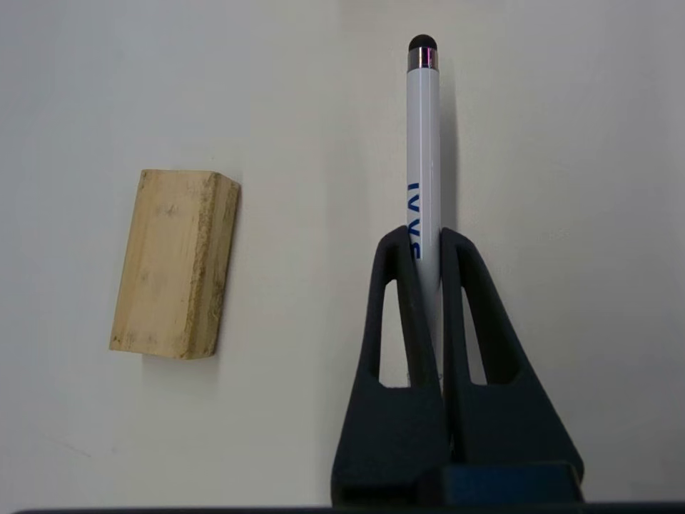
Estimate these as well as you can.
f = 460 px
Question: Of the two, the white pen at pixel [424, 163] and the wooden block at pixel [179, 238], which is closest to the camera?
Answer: The white pen

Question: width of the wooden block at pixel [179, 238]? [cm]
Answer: 3.1 centimeters

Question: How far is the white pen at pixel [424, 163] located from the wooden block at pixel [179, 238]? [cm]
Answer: 8.1 centimeters

